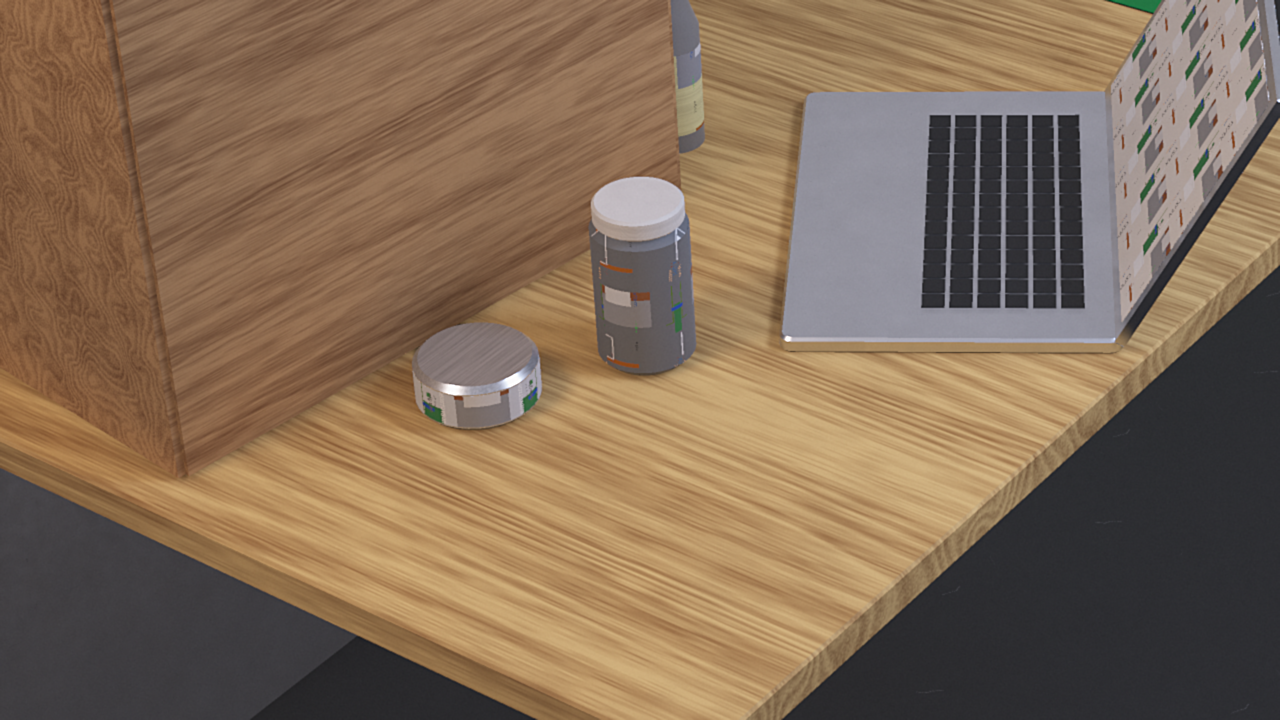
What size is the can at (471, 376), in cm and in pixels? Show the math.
True size: about 8.3 cm
Edges: (414, 382), (539, 370)
Size in pixels = sqrt((539 - 414)^2 + (382 - 370)^2) = 126 px
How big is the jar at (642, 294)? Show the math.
True size: about 13.3 cm
Edges: (636, 177), (647, 374)
Size in pixels = sqrt((647 - 636)^2 + (374 - 177)^2) = 197 px
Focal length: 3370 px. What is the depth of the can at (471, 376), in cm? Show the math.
Distance from the camera = focal length * true size / size in pixels = 3370 * 8.3 / 126 = 222.0 cm
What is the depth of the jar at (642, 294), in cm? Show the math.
Distance from the camera = focal length * true size / size in pixels = 3370 * 13.3 / 197 = 227.5 cm
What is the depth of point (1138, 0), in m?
4.553
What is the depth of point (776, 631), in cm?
204.1
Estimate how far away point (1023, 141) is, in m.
2.483
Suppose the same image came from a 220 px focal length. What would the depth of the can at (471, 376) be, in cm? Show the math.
Distance from the camera = focal length * true size / size in pixels = 220 * 8.3 / 126 = 14.5 cm
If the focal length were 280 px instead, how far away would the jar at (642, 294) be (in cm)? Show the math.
Distance from the camera = focal length * true size / size in pixels = 280 * 13.3 / 197 = 18.9 cm
